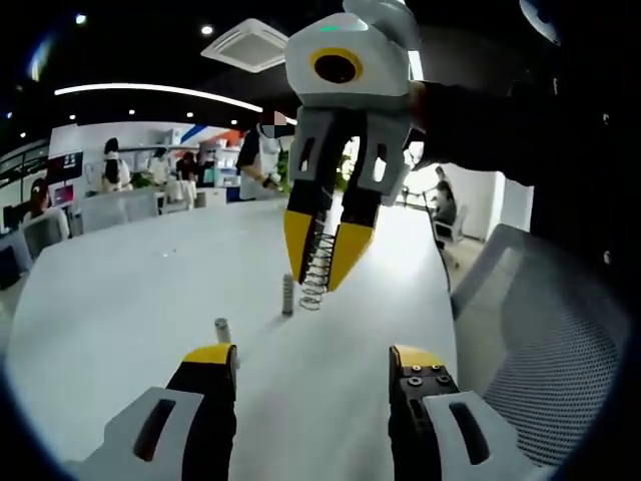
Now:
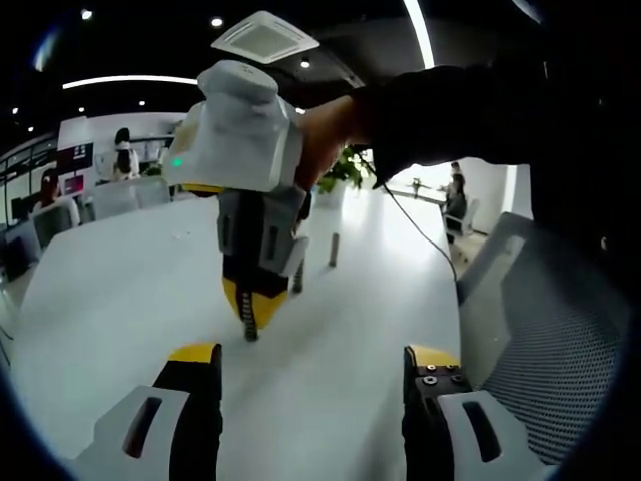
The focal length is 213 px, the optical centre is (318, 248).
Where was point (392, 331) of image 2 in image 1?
[387, 349]
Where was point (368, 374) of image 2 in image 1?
[364, 396]
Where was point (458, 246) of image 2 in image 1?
[449, 251]
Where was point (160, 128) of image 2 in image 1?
[149, 138]
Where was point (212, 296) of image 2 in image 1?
[201, 317]
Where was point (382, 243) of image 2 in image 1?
[373, 254]
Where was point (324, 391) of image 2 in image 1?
[320, 416]
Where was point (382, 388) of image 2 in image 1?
[379, 410]
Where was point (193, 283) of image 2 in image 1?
[181, 302]
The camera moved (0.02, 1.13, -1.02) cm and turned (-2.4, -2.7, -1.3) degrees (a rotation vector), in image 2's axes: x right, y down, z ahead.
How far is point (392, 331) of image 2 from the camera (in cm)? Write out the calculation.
Match in image 1: (387, 349)
Lens distortion: too large to triangulate
Depth ≈ 22.4 cm
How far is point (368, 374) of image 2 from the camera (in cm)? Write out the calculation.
Match in image 1: (364, 396)
Lens distortion: too large to triangulate
Depth ≈ 16.6 cm
